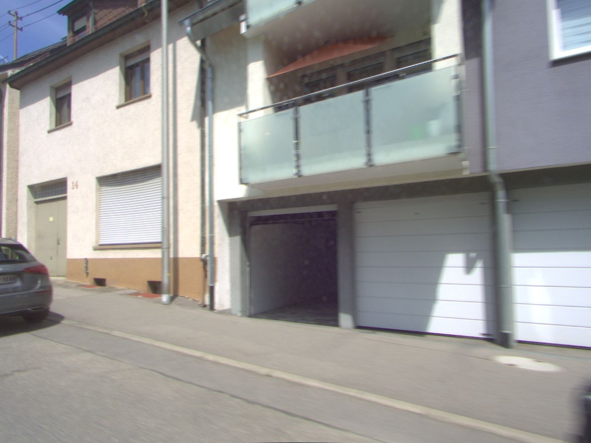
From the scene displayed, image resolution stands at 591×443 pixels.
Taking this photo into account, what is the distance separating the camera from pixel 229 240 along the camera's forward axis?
26.1 feet

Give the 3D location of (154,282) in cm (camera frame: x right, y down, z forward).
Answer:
(-348, 145, 893)

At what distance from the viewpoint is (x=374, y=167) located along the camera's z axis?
17.3 feet

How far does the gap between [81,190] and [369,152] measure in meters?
8.94

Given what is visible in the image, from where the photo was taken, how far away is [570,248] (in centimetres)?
520

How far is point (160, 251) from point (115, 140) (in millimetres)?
3376

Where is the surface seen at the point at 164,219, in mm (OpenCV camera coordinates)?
(-2749, -47, 7569)

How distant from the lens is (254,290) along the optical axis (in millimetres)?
8366

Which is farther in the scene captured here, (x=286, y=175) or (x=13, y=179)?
(x=13, y=179)

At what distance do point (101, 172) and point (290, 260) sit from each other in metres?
5.70

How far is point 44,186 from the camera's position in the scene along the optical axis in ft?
39.6

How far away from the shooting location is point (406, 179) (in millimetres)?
5851

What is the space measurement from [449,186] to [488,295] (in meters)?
1.76

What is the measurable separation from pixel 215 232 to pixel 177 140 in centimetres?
243

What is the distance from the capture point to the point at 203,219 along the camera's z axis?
776 cm

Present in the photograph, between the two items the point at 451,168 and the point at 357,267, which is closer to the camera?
the point at 451,168

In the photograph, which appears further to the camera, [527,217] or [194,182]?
[194,182]

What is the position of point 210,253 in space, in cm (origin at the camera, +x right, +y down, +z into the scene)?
(-180, 64, 764)

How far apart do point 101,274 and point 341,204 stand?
7.07 metres

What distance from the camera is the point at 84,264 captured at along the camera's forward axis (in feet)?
33.6

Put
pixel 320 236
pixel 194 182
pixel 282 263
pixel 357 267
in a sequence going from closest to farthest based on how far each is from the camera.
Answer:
pixel 357 267
pixel 194 182
pixel 282 263
pixel 320 236

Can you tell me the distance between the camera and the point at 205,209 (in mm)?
7811

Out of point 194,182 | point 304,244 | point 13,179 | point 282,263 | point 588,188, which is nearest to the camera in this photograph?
point 588,188
